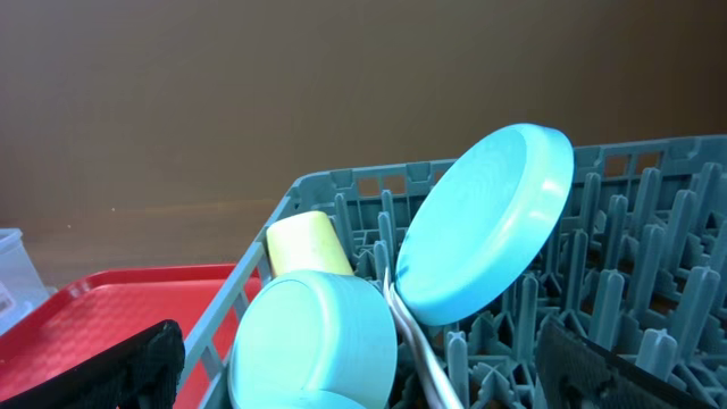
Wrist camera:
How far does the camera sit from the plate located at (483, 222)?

About 24.4cm from the camera.

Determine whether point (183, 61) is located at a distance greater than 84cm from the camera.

No.

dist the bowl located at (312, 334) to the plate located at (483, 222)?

Approximately 13.0cm.

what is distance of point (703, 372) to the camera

It's 25.0cm away.

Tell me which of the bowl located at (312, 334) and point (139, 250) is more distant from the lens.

That would be point (139, 250).

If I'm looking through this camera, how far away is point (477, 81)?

About 55.6cm.

